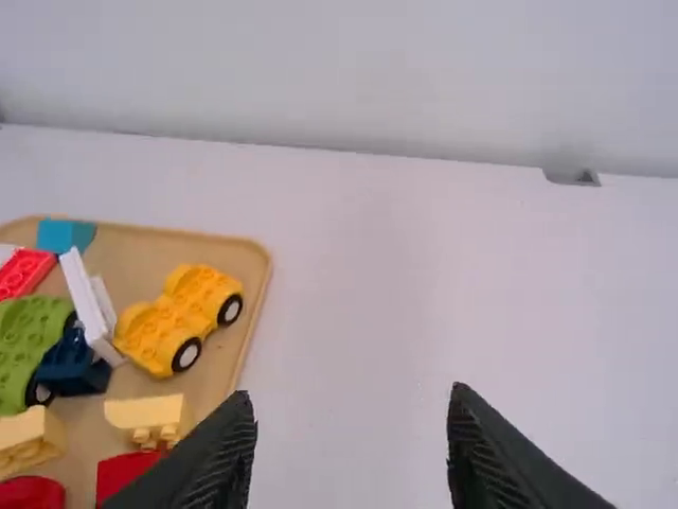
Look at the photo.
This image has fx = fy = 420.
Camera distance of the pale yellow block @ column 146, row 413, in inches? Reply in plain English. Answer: In this image, the depth of the pale yellow block @ column 146, row 413 is roughly 10.0 in.
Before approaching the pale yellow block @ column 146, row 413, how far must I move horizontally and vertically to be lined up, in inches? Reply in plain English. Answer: To center the pale yellow block @ column 146, row 413 on the tool axis, the gripper moves 4.9 in to the left and 4.9 in down.
